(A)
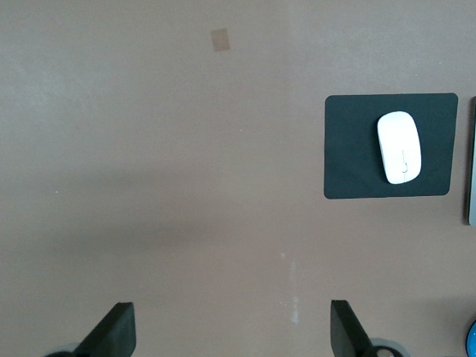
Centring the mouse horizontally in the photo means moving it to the left.
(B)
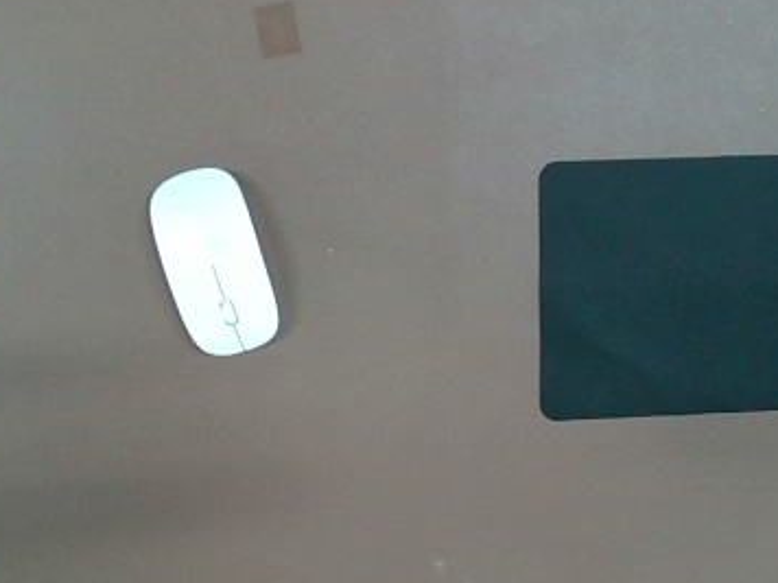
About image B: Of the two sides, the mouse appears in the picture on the left.
